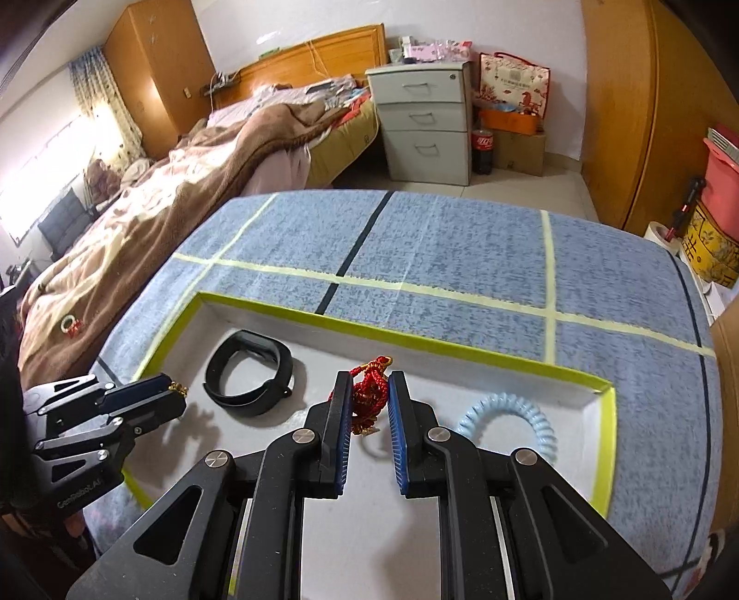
Q: Let me know whether pixel (241, 171) is farther from the camera than 77 cm.
A: no
Q: Let me know whether pixel (339, 97) is farther from the camera than 200 cm.
A: no
Q: Let me know whether pixel (517, 302) is farther from the camera than 30 cm.
A: no
